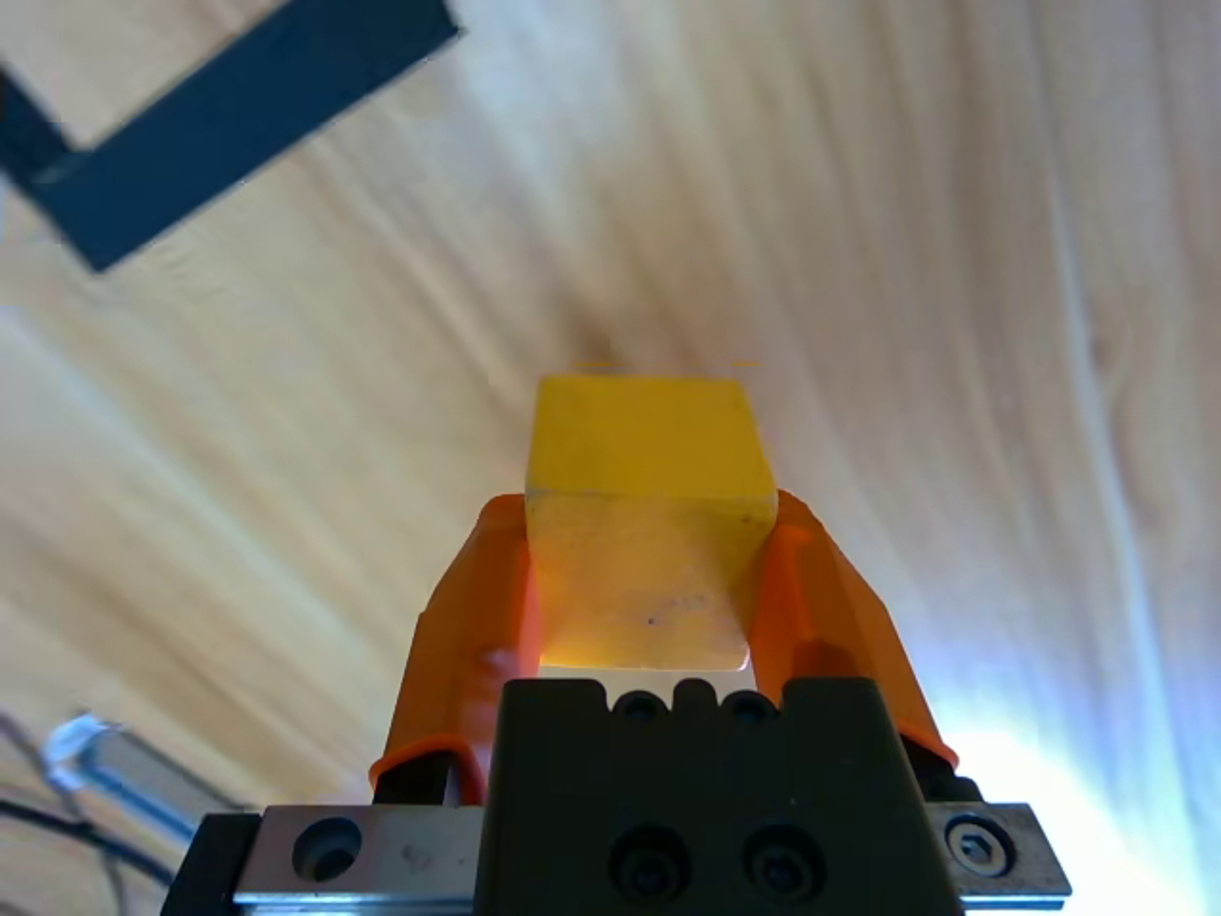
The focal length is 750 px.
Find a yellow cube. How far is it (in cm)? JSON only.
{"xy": [651, 487], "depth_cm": 12.4}
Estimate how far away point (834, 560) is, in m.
0.12
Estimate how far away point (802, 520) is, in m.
0.13
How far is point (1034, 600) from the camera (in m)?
0.21
